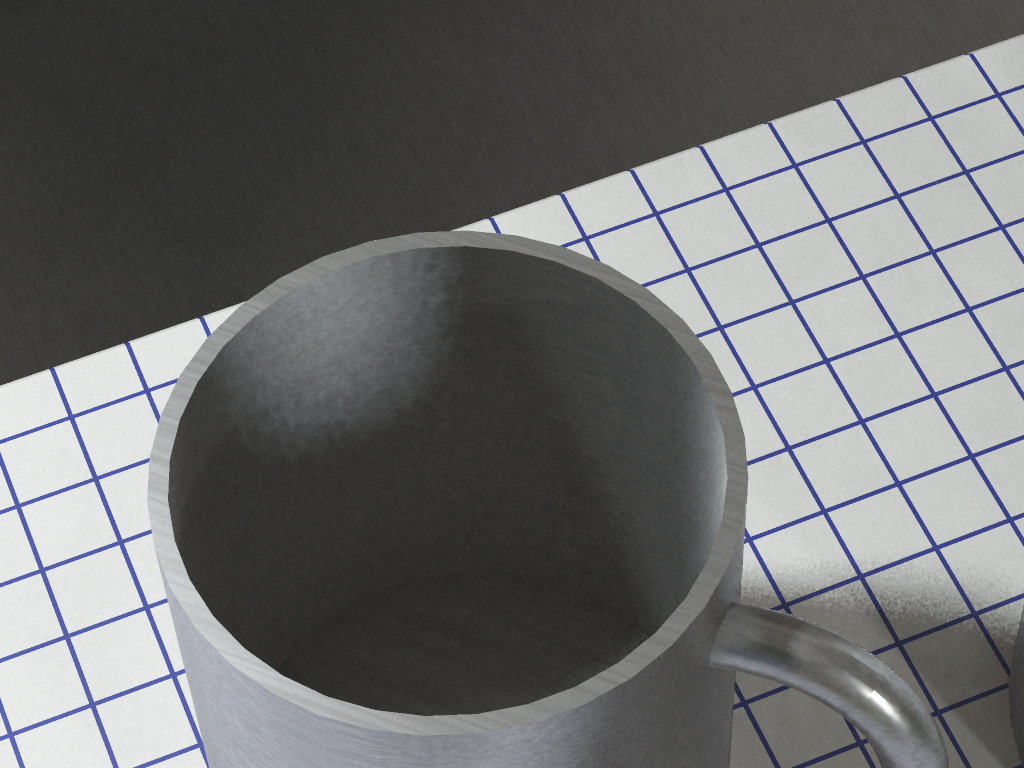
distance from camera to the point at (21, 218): 149.3 centimeters
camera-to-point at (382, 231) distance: 148.1 centimeters
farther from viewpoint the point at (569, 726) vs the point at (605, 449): the point at (605, 449)
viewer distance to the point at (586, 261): 44.5 centimeters
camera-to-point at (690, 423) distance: 44.7 centimeters
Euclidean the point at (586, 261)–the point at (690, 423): 2.9 centimeters
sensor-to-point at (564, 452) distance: 48.8 centimeters
